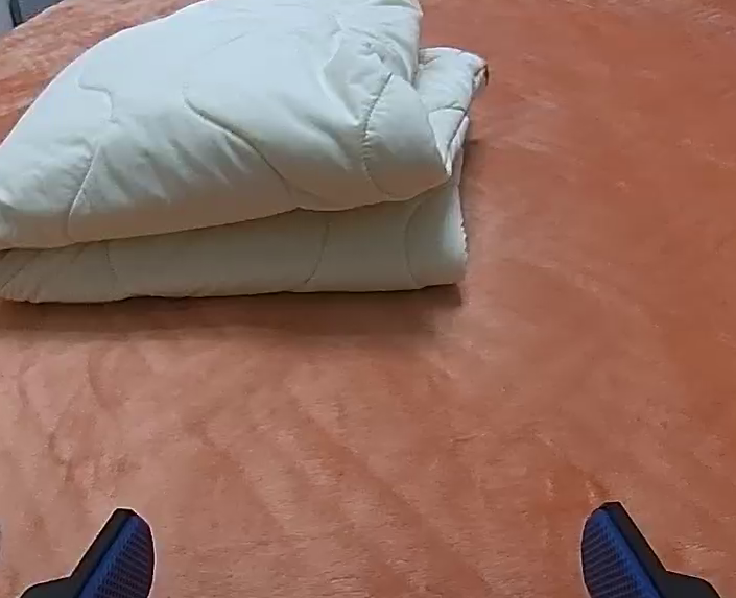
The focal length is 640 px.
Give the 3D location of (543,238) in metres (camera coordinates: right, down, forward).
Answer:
(0.095, -0.034, 0.343)

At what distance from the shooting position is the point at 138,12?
2.939ft

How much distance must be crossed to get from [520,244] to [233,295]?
5.96 inches

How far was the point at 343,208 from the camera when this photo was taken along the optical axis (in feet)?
0.91

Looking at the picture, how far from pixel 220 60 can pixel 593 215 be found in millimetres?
222

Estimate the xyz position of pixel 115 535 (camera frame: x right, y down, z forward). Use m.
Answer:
(-0.045, 0.042, 0.105)

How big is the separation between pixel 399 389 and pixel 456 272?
0.221 ft

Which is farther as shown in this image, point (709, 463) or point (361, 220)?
point (361, 220)

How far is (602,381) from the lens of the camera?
0.26 m

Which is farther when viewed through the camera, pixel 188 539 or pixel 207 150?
pixel 207 150

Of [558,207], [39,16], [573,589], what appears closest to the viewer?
[573,589]

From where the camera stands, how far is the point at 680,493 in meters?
0.21

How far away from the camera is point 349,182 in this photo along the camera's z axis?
0.853 ft

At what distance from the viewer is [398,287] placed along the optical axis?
0.30m

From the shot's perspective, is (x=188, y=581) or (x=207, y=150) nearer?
(x=188, y=581)

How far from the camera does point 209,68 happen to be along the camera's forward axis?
28.9 cm

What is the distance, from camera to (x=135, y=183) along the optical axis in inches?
10.55

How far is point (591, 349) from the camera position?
27.5 cm

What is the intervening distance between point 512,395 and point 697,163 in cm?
27.4

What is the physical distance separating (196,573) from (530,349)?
166mm

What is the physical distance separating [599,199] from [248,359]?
0.23 m

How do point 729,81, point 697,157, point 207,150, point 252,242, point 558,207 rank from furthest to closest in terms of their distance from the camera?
point 729,81 → point 697,157 → point 558,207 → point 252,242 → point 207,150

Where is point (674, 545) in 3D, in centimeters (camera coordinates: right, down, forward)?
(10.7, 8.4, 19.6)
